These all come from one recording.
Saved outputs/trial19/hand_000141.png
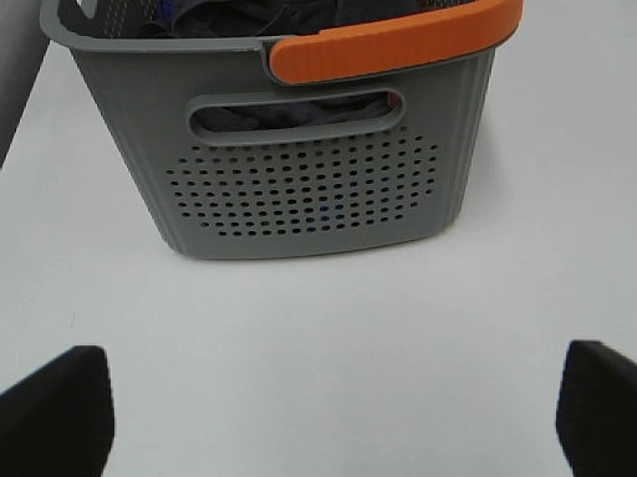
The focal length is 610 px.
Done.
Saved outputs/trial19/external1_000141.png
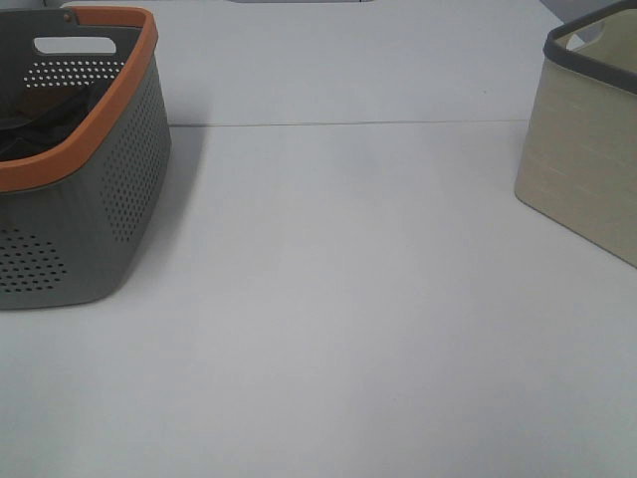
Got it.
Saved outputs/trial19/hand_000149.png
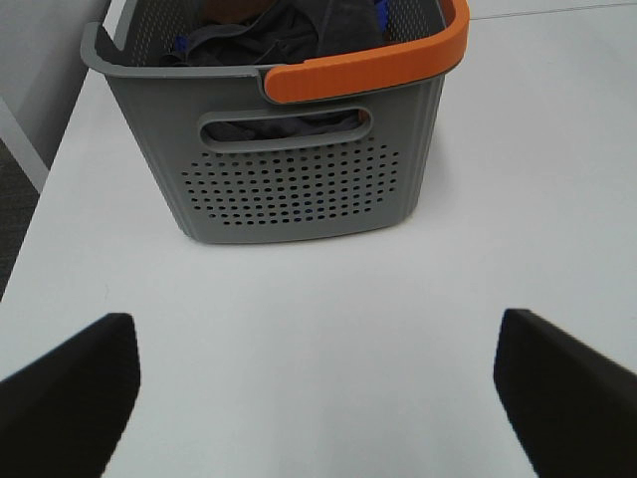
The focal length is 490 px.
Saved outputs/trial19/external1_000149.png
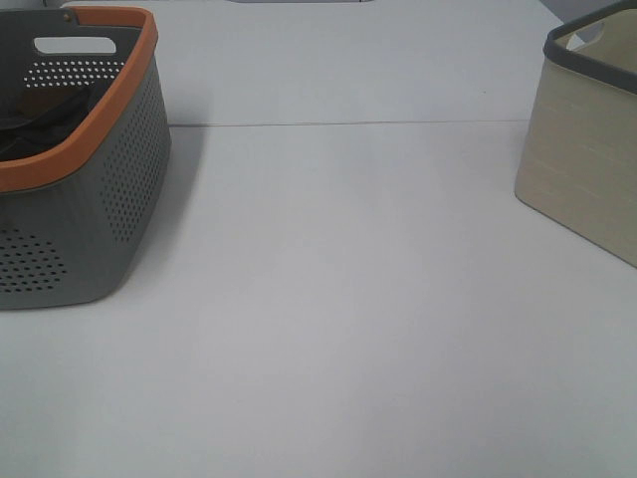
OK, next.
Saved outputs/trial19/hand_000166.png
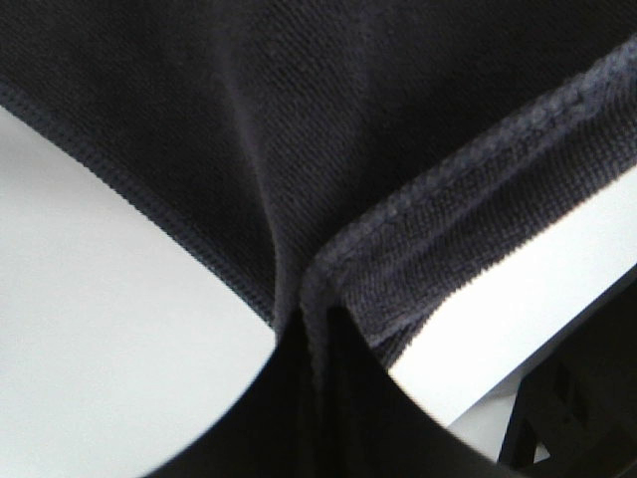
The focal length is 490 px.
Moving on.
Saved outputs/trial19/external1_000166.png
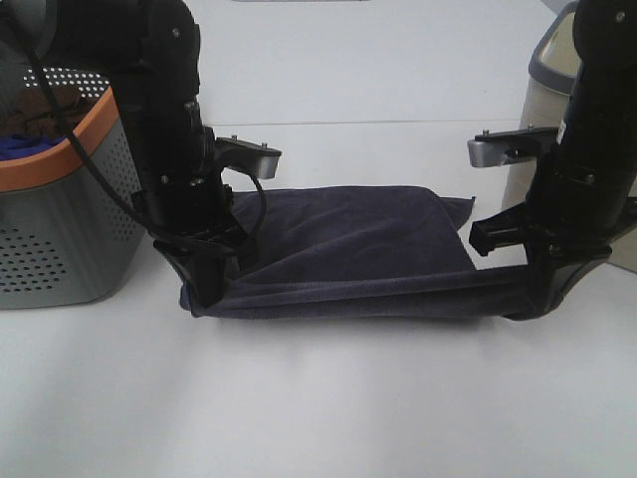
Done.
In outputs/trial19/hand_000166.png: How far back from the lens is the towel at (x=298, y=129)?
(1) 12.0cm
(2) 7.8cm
1
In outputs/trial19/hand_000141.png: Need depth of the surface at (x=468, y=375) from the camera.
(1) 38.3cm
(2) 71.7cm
1
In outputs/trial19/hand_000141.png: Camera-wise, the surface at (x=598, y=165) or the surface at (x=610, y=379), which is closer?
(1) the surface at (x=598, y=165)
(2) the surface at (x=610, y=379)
2
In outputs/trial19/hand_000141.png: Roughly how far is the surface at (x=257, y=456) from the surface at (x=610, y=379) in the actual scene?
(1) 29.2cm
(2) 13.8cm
1
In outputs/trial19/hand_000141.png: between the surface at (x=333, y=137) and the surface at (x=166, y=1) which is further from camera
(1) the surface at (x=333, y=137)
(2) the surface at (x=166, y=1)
2
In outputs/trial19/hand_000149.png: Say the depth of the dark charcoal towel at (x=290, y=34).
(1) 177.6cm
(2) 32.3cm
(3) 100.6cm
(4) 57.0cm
4
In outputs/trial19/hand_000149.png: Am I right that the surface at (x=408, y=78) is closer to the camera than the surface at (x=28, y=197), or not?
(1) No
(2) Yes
2
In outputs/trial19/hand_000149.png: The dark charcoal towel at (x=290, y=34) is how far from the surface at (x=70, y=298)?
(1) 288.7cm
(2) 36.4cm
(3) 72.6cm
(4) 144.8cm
2
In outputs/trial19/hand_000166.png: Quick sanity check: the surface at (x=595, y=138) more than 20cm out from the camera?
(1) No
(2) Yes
1
